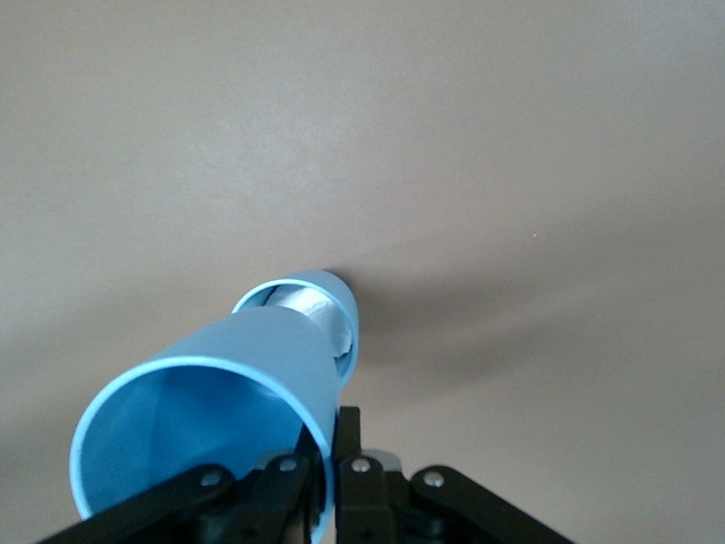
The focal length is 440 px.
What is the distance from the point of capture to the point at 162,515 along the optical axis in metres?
0.096

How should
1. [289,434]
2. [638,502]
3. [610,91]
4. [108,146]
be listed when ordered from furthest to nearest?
[638,502] → [108,146] → [610,91] → [289,434]

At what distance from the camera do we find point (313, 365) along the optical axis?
0.506 feet

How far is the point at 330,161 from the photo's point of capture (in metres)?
0.345

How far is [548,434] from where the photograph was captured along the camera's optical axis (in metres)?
0.371

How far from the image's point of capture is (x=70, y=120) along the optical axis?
13.85 inches

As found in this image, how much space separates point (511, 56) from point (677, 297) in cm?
23.0

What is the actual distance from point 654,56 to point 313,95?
25.3 centimetres

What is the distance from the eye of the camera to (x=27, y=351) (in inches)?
15.24

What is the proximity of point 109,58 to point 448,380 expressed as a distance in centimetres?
37.6

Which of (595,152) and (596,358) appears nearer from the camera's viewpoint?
(595,152)

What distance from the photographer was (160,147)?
35.1 centimetres

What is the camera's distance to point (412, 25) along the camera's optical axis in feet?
1.064

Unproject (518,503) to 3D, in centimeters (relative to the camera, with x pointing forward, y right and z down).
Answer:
(38.3, 13.5, 20.3)

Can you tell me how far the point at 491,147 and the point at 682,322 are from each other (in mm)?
209

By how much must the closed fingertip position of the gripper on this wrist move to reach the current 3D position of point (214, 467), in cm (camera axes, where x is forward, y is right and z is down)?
(-5.0, -2.9, -0.9)

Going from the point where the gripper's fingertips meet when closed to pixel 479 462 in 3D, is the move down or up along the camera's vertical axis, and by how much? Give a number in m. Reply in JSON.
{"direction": "down", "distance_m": 0.105}

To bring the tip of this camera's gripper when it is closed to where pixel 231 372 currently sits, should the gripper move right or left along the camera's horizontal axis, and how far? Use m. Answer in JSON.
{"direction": "left", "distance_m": 0.052}

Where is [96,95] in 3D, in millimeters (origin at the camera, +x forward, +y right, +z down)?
(347, -215, -142)

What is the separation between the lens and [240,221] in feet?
1.171

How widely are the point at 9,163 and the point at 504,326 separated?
0.431m

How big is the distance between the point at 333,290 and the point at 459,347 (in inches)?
4.95

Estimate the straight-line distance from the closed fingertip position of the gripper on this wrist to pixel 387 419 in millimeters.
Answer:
226

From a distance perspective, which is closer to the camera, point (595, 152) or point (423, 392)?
point (595, 152)

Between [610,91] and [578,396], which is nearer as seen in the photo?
[610,91]

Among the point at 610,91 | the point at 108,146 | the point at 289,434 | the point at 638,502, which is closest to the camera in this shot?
the point at 289,434

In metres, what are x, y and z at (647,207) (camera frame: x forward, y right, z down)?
(0.336, 0.218, -0.051)
